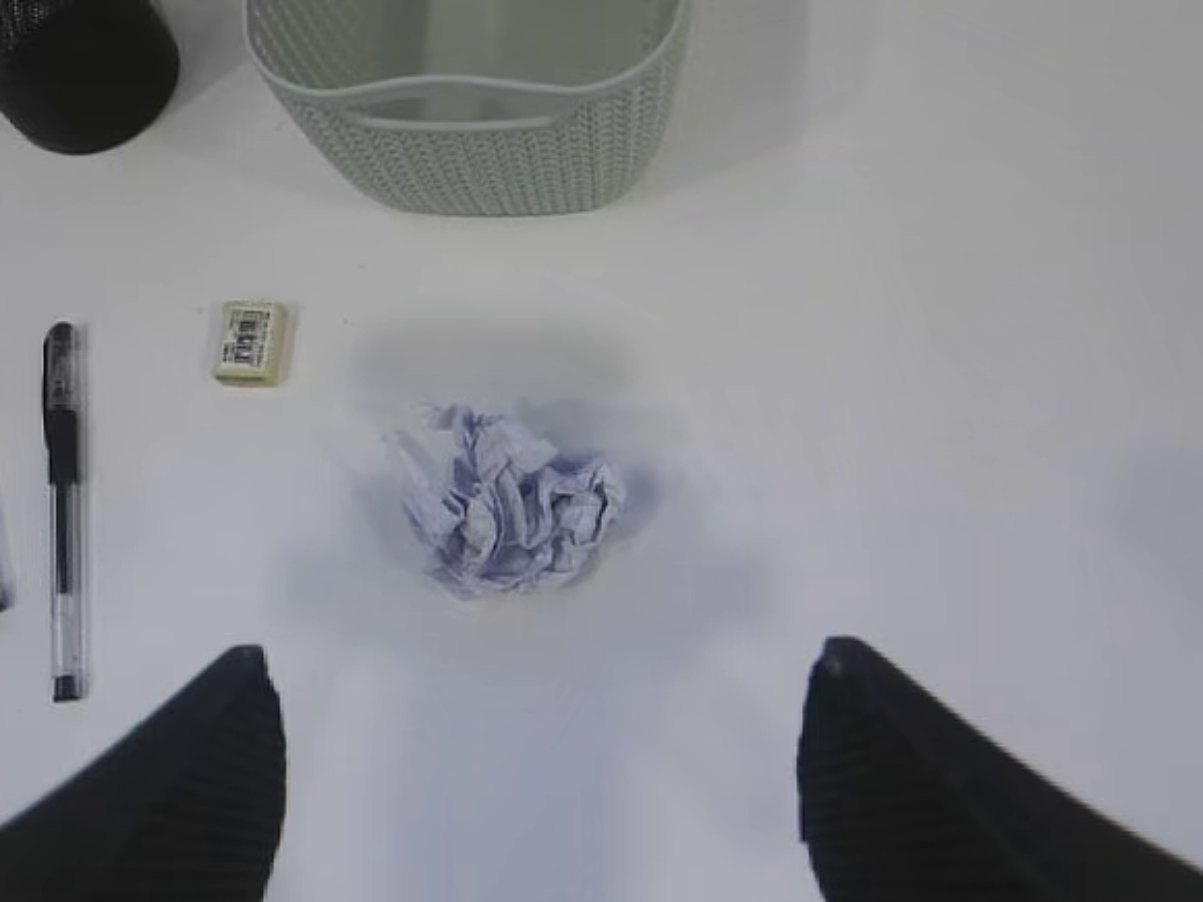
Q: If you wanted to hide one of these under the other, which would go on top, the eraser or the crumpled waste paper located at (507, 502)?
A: the crumpled waste paper
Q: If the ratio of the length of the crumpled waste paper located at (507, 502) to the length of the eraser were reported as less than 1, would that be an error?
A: yes
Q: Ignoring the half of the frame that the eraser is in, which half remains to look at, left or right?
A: right
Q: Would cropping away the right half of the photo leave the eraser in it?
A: yes
